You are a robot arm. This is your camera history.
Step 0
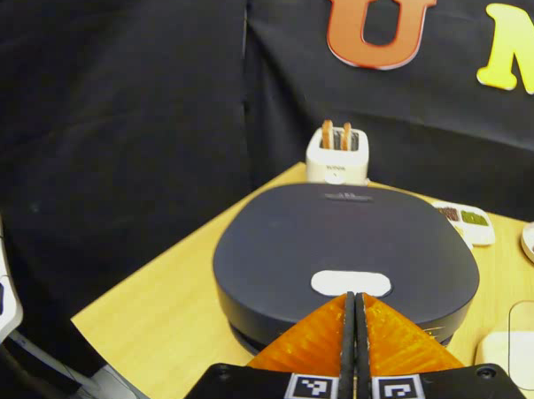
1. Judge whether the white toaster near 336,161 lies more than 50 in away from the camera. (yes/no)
No
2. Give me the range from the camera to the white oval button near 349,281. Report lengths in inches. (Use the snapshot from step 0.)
8.7 in
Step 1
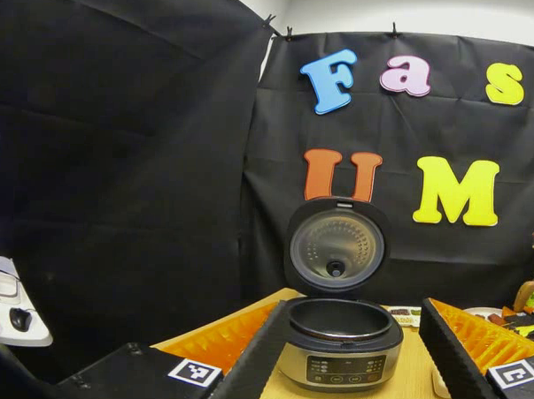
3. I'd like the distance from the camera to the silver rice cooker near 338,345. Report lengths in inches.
15.0 in
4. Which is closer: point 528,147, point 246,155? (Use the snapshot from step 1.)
Point 528,147
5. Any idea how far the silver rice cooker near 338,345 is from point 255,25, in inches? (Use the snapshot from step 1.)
60.7 in
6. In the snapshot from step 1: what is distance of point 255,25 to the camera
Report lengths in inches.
48.1 in
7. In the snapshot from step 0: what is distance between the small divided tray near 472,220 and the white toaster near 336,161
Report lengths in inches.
14.7 in
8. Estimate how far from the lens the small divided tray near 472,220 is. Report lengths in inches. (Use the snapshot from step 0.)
21.3 in
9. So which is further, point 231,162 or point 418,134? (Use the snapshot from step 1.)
Point 231,162
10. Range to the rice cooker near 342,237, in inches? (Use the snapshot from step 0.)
10.8 in
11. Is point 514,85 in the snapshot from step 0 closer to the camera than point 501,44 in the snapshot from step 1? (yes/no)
Yes
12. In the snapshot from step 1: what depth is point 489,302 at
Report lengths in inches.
30.6 in
